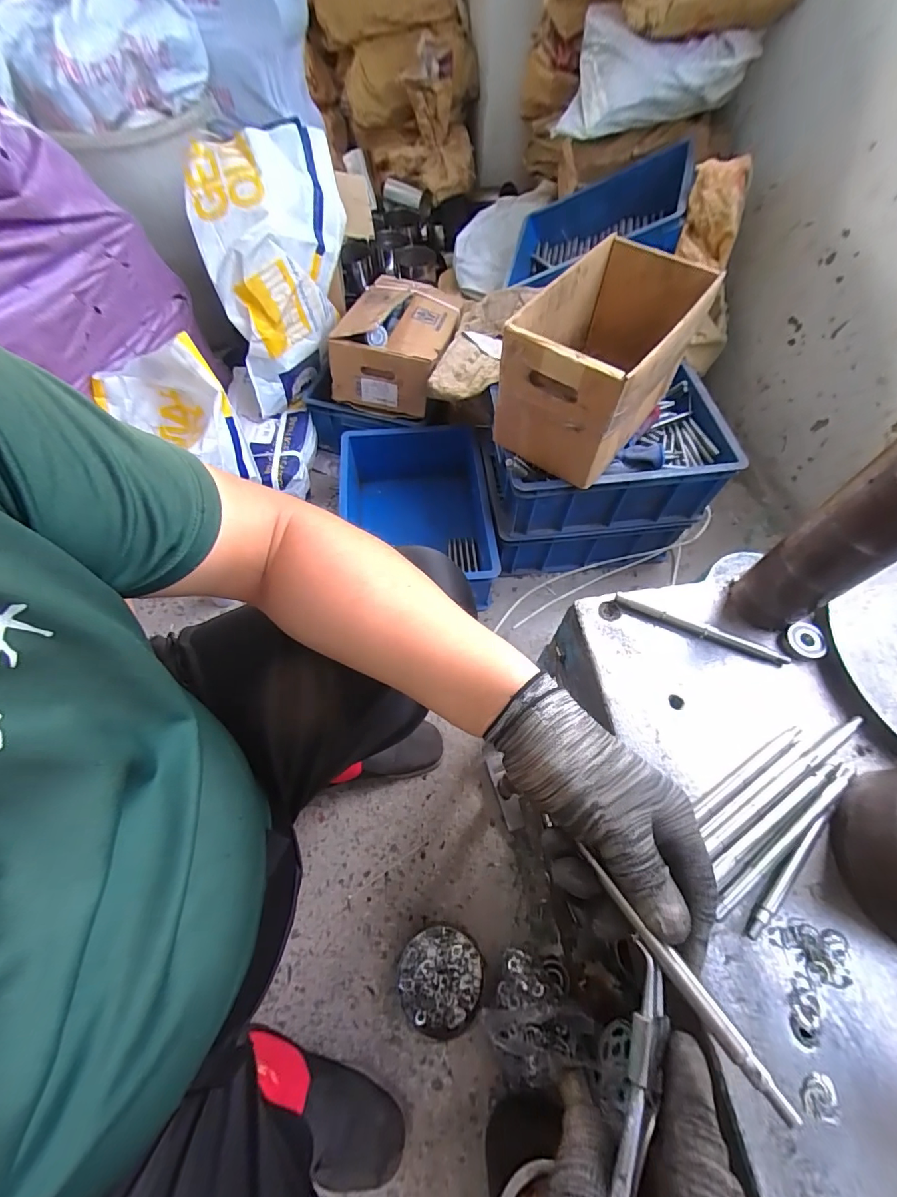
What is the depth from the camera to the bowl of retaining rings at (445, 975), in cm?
64.6
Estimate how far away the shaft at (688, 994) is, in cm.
22.9
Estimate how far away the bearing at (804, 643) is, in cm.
42.9
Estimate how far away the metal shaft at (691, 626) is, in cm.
43.5
